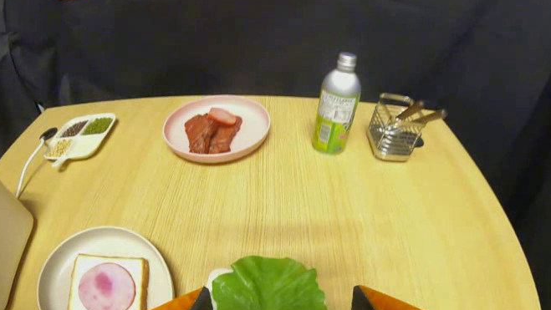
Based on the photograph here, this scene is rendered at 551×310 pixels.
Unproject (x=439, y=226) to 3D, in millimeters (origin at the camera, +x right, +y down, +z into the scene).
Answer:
(250, 119, 351)

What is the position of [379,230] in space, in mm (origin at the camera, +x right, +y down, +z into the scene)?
(146, 118, 351)

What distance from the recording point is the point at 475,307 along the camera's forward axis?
0.760 feet

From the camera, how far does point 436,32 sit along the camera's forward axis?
1.852ft

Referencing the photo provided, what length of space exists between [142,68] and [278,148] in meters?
0.55

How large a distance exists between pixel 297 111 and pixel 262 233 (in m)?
0.36

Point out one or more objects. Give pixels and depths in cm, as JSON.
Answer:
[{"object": "green-labelled bottle", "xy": [335, 105], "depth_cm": 41.7}, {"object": "white plate", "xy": [58, 272], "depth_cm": 25.1}]

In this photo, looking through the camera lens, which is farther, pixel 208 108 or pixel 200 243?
pixel 208 108

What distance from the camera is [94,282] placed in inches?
9.56

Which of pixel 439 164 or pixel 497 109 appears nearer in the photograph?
pixel 439 164

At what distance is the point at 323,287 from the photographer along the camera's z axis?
0.923 feet

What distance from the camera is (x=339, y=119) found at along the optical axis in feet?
1.42

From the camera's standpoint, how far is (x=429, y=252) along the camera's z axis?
0.32 m

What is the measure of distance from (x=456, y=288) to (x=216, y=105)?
23.74 inches

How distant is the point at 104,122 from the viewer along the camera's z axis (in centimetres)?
54.2

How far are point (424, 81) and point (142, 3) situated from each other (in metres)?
0.81

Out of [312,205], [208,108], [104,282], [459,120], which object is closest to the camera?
[104,282]

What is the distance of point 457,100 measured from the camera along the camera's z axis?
0.69m
